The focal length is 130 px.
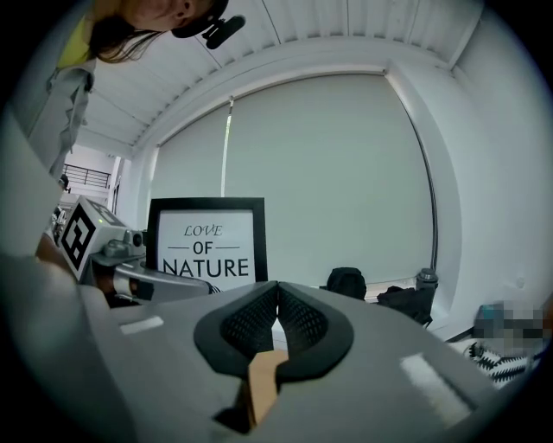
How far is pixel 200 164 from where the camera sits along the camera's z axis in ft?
4.058

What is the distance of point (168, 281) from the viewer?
0.324ft

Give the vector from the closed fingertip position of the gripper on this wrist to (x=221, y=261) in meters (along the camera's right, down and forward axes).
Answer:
(-0.062, -0.001, 0.041)

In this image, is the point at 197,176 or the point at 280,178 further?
the point at 197,176

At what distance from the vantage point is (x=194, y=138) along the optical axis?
131.2 cm

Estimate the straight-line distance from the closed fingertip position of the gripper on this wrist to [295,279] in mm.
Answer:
889

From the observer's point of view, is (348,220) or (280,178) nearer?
(348,220)

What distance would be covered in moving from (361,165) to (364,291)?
2.667 feet

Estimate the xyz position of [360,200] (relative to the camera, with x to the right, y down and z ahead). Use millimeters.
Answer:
(552, -126, 789)

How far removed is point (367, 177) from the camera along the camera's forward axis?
2.547 ft

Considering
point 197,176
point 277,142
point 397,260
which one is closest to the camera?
point 397,260

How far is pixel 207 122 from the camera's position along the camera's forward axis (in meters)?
1.262

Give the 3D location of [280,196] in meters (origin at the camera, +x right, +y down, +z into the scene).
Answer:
(0.015, -0.164, 0.954)

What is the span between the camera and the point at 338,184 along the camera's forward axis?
2.741 feet

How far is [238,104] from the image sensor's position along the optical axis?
1140 mm

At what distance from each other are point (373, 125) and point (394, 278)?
1.147 metres

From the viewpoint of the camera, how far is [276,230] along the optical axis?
952 mm

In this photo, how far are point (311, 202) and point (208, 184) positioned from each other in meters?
0.984

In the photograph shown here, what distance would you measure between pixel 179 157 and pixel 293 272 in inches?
75.90

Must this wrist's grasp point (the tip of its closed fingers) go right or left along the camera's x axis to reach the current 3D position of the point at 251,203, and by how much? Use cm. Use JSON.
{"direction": "left", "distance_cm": 2.7}

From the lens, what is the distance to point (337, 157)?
0.840 metres

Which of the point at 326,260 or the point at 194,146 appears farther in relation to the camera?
the point at 194,146

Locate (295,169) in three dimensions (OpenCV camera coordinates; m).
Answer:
(0.124, -0.369, 0.929)

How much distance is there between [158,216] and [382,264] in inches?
43.03

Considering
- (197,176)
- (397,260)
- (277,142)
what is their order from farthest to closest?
(197,176) > (277,142) > (397,260)

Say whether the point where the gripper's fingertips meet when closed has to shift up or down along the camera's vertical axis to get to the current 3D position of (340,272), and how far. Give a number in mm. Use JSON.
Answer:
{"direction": "down", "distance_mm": 262}

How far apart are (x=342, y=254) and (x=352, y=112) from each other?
3.691 feet
